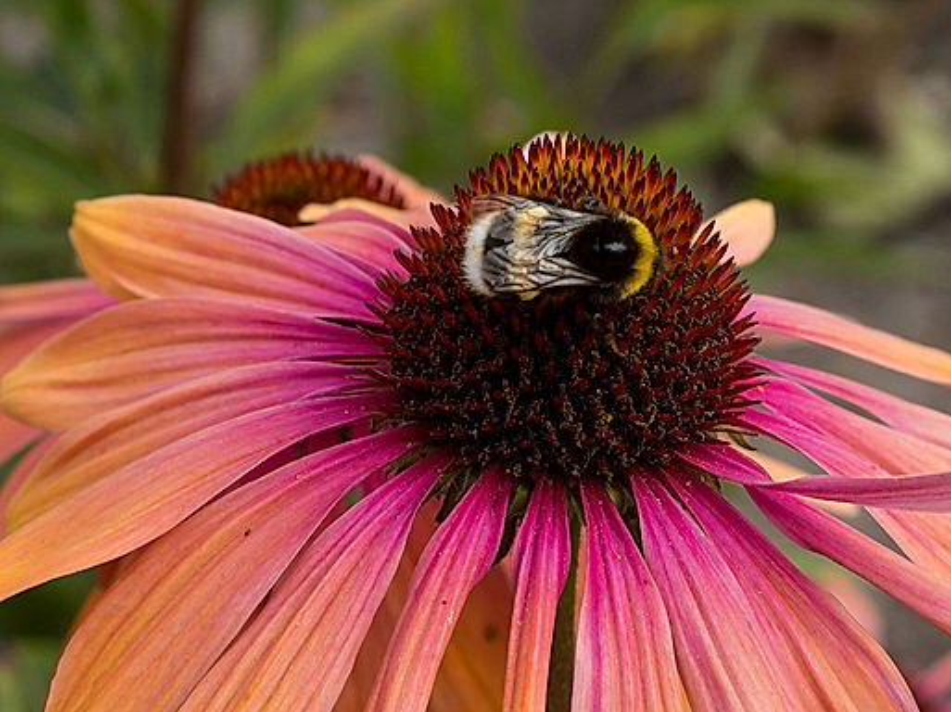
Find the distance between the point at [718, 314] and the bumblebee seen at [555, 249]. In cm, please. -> 2.3 cm
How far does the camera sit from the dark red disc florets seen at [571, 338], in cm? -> 20.6 cm
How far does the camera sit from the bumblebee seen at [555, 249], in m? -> 0.197 m
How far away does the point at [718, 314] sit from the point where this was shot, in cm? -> 21.4 cm
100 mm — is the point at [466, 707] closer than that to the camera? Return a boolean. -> false
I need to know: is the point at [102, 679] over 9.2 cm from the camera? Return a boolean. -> true
